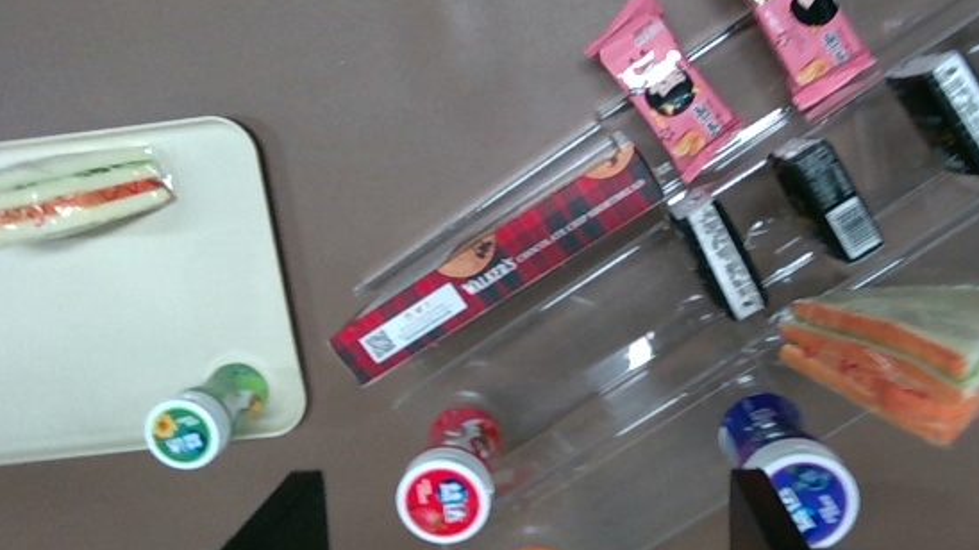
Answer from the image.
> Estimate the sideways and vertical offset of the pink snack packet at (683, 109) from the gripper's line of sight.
right 0.079 meters and up 0.101 meters
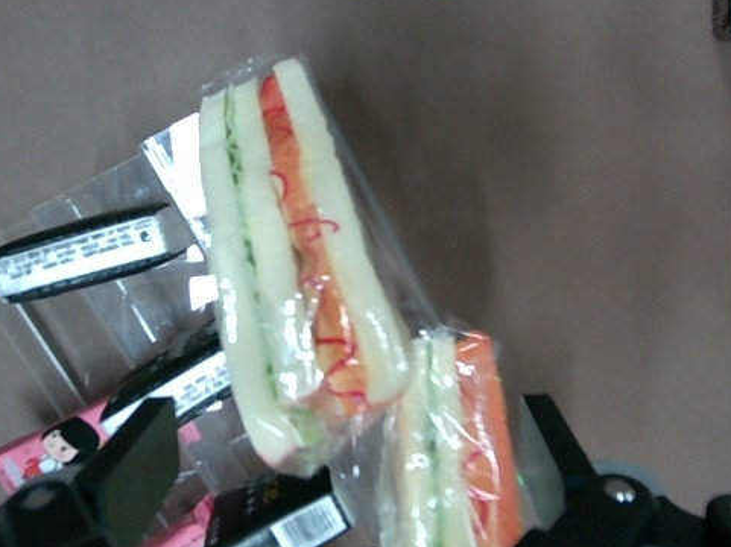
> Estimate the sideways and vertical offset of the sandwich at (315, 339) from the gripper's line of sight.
left 0.012 meters and up 0.011 meters
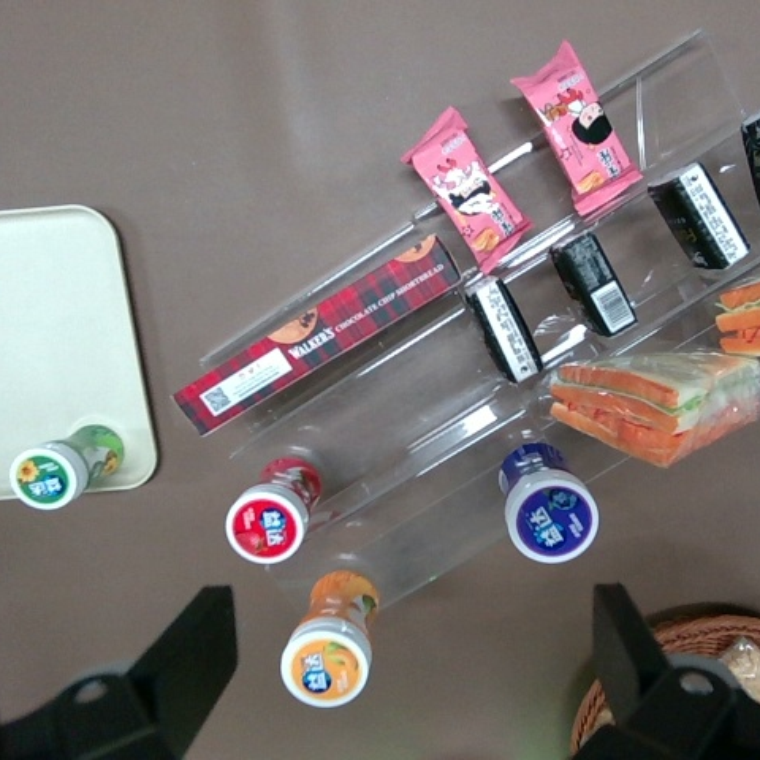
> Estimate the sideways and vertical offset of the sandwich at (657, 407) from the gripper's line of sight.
right 0.118 meters and up 0.015 meters
